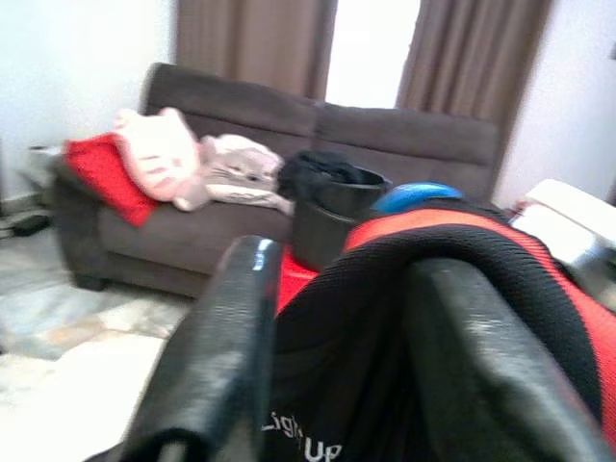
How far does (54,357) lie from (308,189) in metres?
0.946

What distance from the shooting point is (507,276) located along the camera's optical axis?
8.2 centimetres

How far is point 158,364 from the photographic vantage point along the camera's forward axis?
6.0 cm

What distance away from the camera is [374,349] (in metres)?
0.099

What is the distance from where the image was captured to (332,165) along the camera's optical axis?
1.061 meters

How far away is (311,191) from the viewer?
1.035m

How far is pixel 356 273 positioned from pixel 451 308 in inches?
1.18

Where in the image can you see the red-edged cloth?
(351,327)

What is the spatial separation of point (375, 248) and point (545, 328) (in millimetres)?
39

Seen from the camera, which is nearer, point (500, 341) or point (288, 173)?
point (500, 341)

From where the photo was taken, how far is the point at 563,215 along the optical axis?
200 millimetres

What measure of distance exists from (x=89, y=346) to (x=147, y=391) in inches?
56.62

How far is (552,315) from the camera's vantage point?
78 millimetres

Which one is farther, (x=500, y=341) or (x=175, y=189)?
(x=175, y=189)

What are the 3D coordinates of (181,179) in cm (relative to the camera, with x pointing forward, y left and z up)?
(139.6, 46.8, 18.6)

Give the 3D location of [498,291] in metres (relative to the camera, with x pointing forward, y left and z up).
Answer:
(0.082, -0.039, -0.013)

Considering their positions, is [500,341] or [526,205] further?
[526,205]

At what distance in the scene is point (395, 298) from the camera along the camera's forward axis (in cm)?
9.5
